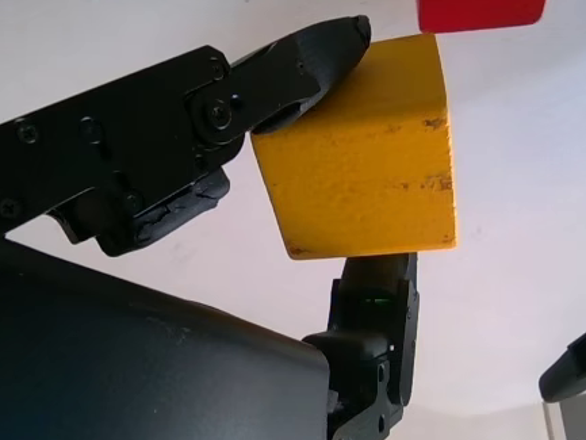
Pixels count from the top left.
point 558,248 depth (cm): 42
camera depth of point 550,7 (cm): 25
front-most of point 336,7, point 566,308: point 336,7
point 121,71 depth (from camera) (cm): 31
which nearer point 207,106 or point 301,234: point 207,106
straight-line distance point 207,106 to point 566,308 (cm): 50
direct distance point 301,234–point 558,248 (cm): 36
